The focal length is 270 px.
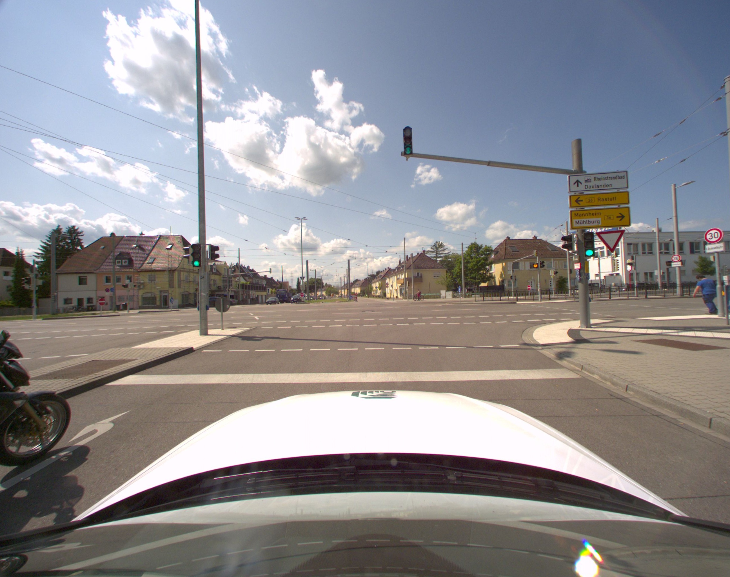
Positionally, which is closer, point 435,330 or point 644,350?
point 644,350

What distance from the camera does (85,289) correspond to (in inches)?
1704

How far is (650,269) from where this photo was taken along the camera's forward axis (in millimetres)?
47518

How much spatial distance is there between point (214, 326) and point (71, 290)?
50.9 m

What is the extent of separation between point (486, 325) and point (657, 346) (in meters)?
4.98

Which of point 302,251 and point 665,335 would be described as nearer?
point 665,335

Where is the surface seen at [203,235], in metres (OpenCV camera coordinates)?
(-5.87, -1.80, 9.63)

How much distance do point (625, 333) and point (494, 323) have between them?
396cm

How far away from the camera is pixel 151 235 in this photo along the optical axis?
160ft

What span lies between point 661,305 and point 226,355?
22.3m

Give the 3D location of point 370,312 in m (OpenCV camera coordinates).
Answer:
(0.01, 1.50, 16.18)

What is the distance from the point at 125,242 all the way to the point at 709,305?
6796 cm

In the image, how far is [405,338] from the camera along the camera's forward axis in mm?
8273

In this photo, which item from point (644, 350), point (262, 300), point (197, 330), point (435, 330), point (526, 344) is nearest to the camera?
point (644, 350)

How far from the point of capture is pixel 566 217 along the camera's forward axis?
909 cm

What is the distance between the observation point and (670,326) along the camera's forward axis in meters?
8.51

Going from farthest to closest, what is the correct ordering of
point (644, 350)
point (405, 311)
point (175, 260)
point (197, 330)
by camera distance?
point (175, 260) > point (405, 311) > point (197, 330) > point (644, 350)

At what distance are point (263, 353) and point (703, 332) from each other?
38.5 ft

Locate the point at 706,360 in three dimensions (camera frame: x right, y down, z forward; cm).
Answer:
(595, 129, 483)

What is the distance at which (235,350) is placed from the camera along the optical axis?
7016mm

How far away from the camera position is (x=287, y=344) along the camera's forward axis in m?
7.79

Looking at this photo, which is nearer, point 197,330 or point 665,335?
point 665,335

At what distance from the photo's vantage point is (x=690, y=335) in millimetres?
7132
